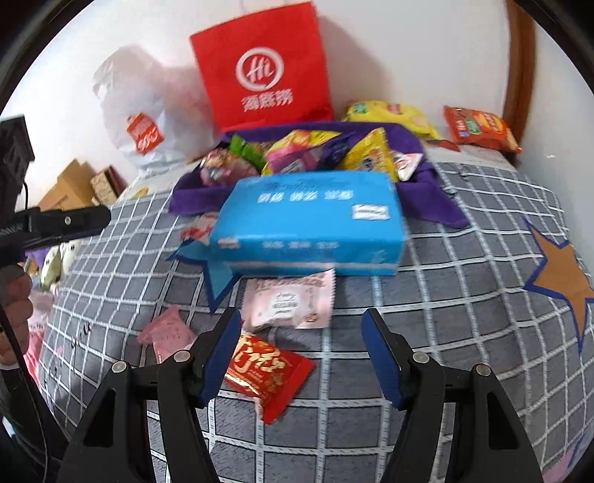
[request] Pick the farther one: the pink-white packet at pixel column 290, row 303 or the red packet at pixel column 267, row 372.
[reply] the pink-white packet
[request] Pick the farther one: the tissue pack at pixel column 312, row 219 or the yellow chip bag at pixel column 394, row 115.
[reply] the yellow chip bag
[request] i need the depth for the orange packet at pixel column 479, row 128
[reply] approx. 31.7 centimetres
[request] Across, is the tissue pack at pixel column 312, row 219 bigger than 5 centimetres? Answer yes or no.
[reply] yes
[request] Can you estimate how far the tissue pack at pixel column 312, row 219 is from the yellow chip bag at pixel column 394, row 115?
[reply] approx. 33.8 centimetres
